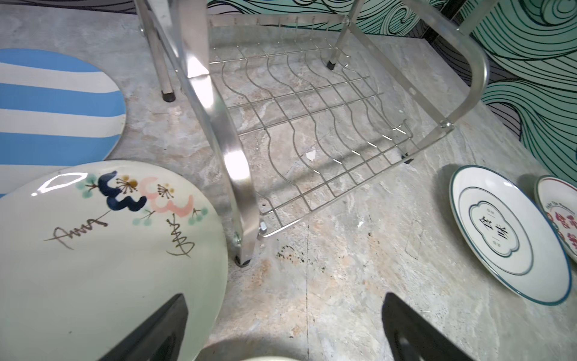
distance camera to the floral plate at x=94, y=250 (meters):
0.176
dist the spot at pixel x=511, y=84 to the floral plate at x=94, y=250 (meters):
0.890
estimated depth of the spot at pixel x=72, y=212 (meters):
0.182
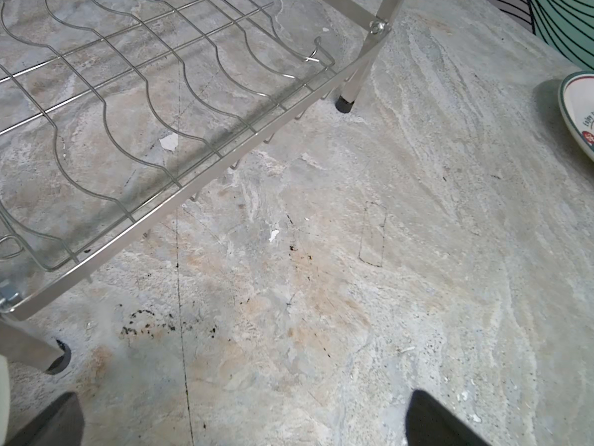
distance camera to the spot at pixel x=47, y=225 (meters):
0.201
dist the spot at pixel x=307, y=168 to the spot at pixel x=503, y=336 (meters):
0.185
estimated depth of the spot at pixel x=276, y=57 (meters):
0.351
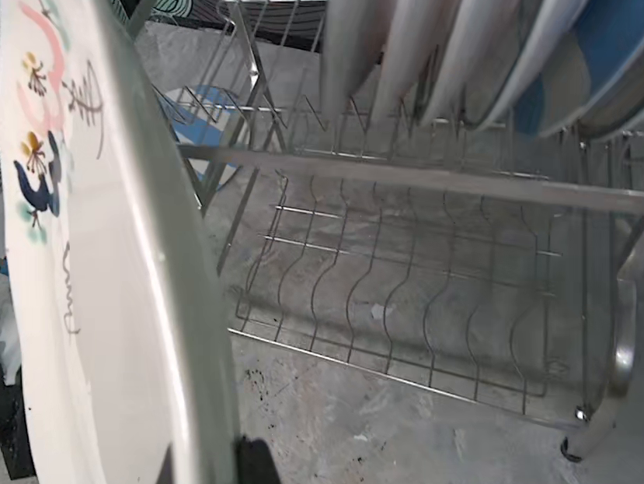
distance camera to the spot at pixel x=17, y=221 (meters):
0.199
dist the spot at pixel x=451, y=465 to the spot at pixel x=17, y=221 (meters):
0.408
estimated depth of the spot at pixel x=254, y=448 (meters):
0.093
